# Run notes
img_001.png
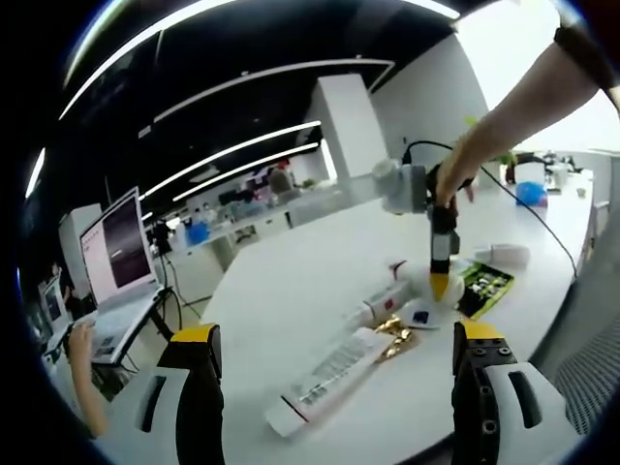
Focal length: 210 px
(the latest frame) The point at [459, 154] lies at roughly 0.187 meters from the camera.
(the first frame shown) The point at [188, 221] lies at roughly 4.545 meters from the camera.
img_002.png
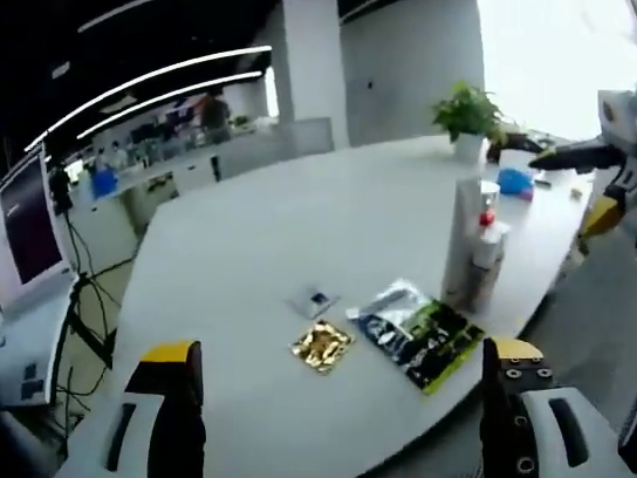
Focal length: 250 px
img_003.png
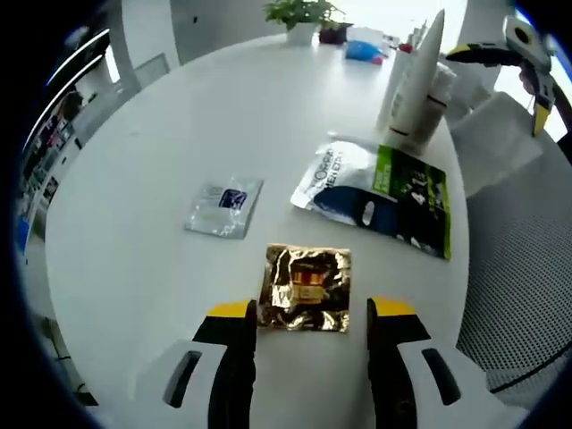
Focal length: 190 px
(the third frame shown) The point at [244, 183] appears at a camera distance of 0.171 meters.
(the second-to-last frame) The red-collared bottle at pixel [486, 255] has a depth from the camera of 0.238 meters.
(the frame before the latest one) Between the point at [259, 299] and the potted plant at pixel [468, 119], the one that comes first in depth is the point at [259, 299].
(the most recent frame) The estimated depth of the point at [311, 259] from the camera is 0.137 meters.
